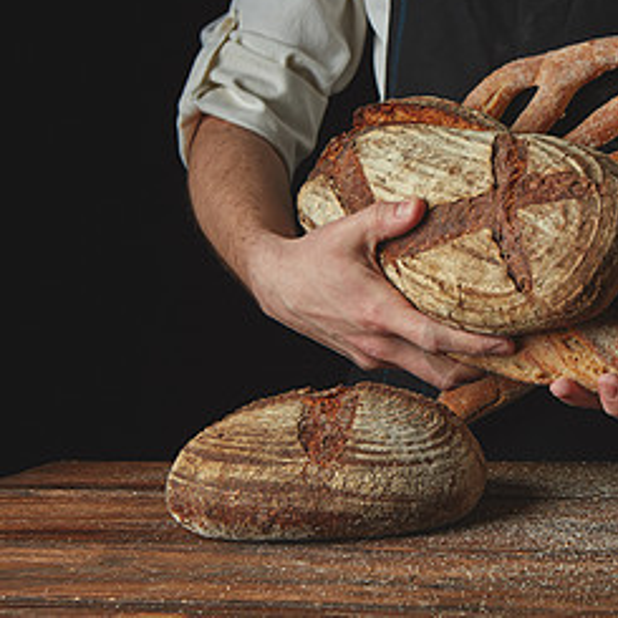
Of the two, the round crusty loaf @ (488, 218) and the shirt cuff @ (250, 92), the farther is the shirt cuff.
